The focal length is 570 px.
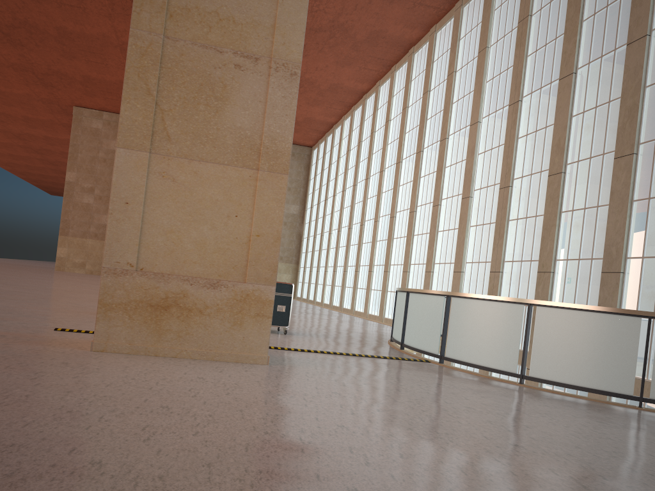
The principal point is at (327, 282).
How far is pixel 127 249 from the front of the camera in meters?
9.79

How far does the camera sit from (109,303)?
9.74 metres

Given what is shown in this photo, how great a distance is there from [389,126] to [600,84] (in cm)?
2144

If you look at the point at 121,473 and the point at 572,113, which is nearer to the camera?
the point at 121,473

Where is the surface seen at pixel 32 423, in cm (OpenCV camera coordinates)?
(-270, 129, 518)

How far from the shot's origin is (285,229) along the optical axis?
2556 inches

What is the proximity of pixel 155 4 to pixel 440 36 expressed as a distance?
2582cm

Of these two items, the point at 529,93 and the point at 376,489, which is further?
the point at 529,93

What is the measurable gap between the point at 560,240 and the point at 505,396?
37.6ft

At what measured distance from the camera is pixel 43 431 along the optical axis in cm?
498

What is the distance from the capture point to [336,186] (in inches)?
2040

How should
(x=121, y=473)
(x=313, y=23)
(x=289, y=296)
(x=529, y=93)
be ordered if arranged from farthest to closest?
1. (x=313, y=23)
2. (x=529, y=93)
3. (x=289, y=296)
4. (x=121, y=473)

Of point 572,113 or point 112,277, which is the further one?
point 572,113

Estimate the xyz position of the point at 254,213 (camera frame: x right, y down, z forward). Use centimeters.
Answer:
(-133, -125, 1030)

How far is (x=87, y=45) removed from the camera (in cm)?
4205

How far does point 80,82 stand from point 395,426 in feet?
176

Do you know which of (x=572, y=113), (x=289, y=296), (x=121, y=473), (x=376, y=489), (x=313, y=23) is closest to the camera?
(x=121, y=473)

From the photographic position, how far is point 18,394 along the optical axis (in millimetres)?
6198

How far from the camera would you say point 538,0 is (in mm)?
22709

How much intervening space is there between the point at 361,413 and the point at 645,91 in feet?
48.5

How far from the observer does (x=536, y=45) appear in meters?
22.4

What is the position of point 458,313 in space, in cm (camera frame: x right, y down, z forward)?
(308, 73, 1325)

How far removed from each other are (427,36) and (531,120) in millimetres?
14480
